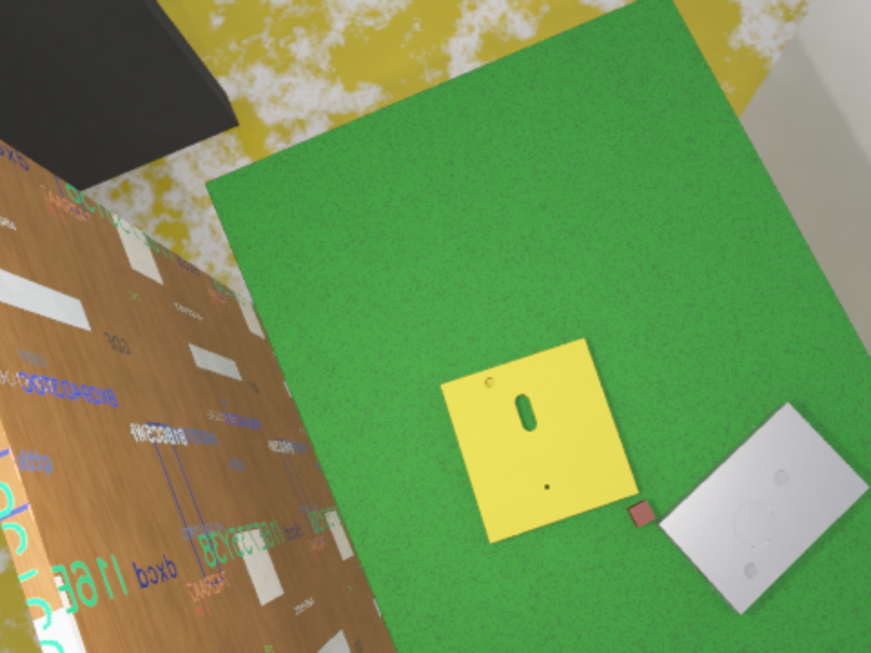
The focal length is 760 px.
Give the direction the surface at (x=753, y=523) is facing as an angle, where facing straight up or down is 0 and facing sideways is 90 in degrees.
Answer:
0
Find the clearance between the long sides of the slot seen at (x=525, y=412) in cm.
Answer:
1.7
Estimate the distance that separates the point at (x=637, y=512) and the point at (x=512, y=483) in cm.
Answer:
13.2
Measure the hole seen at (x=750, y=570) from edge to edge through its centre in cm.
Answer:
1.5
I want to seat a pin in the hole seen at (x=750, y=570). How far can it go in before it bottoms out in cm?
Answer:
1.2
